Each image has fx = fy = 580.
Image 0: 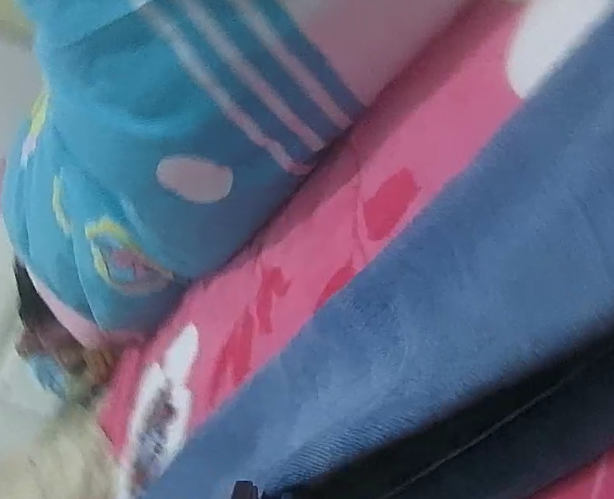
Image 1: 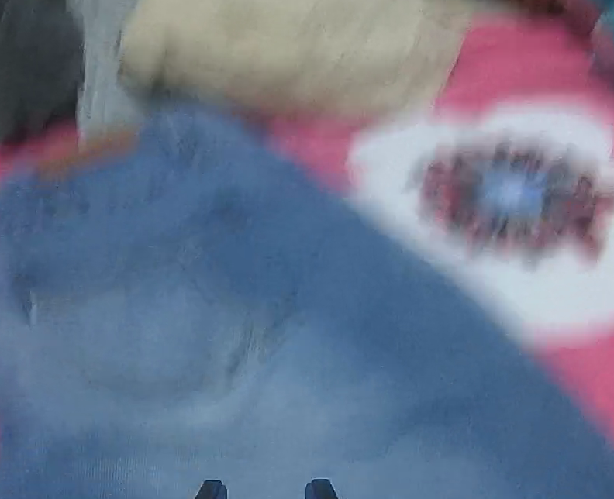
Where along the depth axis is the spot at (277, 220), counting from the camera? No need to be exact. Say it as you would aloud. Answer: two hundred seventy-nine millimetres
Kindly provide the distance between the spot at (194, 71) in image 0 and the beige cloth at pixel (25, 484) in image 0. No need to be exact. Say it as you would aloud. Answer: five hundred eighty-seven millimetres
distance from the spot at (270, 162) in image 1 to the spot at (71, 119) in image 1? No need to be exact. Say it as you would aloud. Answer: two hundred fifty-five millimetres
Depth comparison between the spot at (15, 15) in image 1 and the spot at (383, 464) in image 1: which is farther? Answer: the spot at (15, 15) in image 1
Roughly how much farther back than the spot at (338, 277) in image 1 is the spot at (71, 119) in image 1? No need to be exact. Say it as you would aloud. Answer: two hundred twenty-five millimetres
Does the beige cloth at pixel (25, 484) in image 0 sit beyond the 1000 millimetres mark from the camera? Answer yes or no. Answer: no
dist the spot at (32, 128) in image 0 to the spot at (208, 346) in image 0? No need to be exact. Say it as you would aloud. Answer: five hundred ninety-one millimetres
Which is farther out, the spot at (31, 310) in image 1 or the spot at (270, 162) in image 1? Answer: the spot at (270, 162) in image 1
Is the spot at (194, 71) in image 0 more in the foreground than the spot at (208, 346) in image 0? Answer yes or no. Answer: yes
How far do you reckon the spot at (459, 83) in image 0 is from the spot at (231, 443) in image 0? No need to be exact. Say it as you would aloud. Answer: two hundred forty-five millimetres
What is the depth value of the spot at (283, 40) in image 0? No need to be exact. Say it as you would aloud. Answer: three hundred twenty-four millimetres
